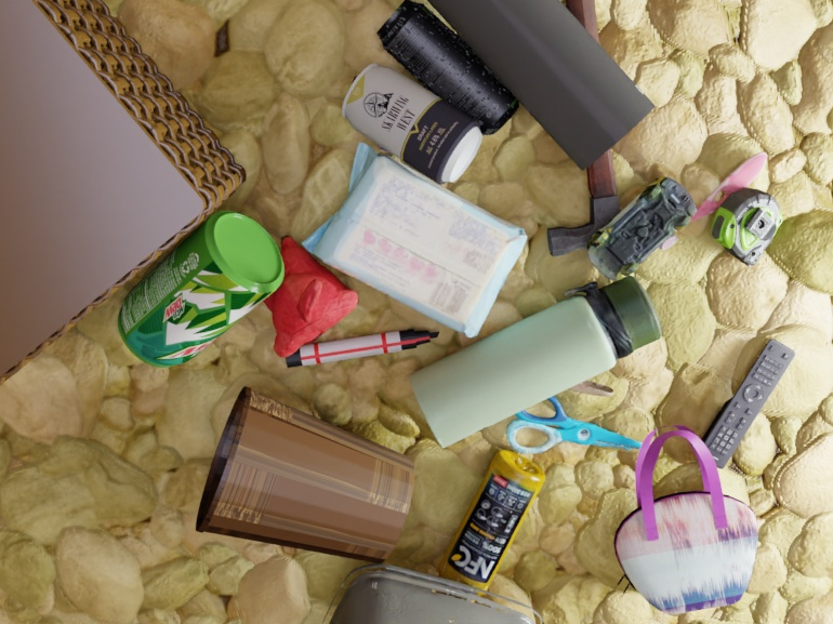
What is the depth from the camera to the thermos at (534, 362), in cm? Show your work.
Edges: (421, 414), (651, 303)
Physical size across the line of sight ≈ 23.6 cm
Size in pixels = √((651 - 421)² + (414 - 303)²) = 255 px
Focal length ≈ 990 px
Depth = focal length × physical size / size in pixels = 990 × 23.6 / 255 = 91.6 cm
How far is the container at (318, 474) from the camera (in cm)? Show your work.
Edges: (213, 456), (407, 519)
Physical size across the line of sight ≈ 18.6 cm
Size in pixels = √((407 - 213)² + (519 - 456)²) = 204 px
Depth = focal length × physical size / size in pixels = 990 × 18.6 / 204 = 90.3 cm
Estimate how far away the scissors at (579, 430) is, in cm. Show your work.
Edges: (510, 448), (640, 441)
Physical size across the line of sight ≈ 12.7 cm
Size in pixels = √((640 - 510)² + (448 - 441)²) = 130 px
Depth = focal length × physical size / size in pixels = 990 × 12.7 / 130 = 96.7 cm
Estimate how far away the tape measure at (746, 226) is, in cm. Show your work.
Edges: (771, 195), (731, 254)
Physical size across the line of sight ≈ 6.6 cm
Size in pixels = √((771 - 731)² + (254 - 195)²) = 71 px
Depth = focal length × physical size / size in pixels = 990 × 6.6 / 71 = 92.0 cm
